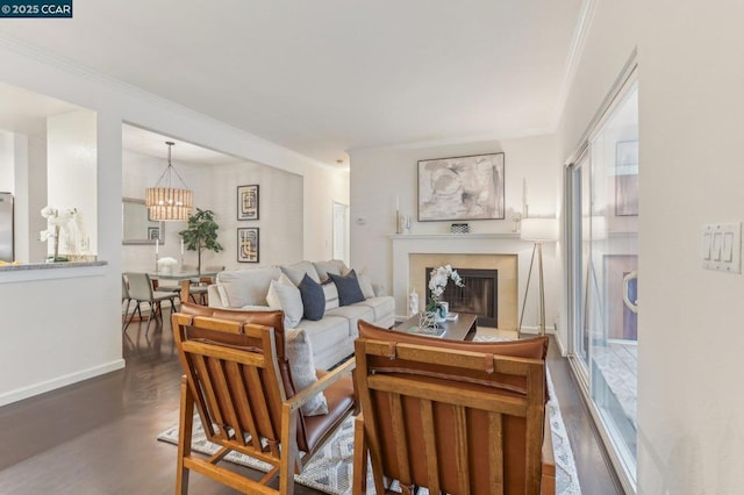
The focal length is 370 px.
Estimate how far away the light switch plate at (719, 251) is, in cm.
89.7
